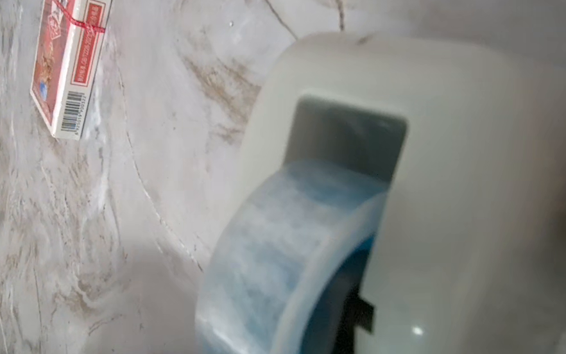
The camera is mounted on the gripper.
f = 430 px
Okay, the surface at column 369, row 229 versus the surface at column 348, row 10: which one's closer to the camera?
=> The surface at column 369, row 229
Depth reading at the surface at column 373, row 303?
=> Around 70 mm
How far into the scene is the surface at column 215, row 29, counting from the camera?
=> Around 178 mm
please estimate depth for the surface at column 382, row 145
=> Around 76 mm
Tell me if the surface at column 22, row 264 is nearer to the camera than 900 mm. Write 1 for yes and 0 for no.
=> 1
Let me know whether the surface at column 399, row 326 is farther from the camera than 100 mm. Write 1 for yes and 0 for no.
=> 0
